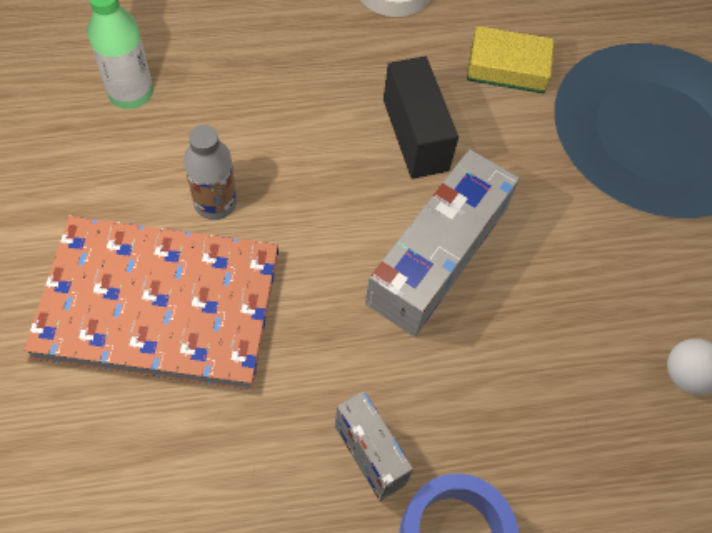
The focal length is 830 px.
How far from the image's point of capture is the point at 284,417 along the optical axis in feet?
2.77

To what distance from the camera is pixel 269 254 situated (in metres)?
0.90

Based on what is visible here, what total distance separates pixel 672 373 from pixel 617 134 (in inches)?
12.51

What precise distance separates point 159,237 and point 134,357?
13.9cm

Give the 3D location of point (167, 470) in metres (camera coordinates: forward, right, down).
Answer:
(0.816, -0.184, 0.199)

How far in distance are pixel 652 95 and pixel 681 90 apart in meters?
0.04

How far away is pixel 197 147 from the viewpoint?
32.70 inches

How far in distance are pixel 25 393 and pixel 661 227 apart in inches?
28.48

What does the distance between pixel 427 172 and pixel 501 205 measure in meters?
0.12

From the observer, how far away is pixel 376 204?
96.3 centimetres

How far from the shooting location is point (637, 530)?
0.82m

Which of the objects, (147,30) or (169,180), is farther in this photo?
(147,30)

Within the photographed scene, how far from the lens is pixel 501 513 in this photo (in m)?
0.77

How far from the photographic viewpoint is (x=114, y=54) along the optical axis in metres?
0.91

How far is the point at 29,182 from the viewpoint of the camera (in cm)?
95.1

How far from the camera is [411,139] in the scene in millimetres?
941

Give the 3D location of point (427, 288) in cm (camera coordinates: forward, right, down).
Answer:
(84.1, 7.2, 2.2)

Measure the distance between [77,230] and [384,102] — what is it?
39.9cm

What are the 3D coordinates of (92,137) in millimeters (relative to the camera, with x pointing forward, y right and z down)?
(983, -318, -156)
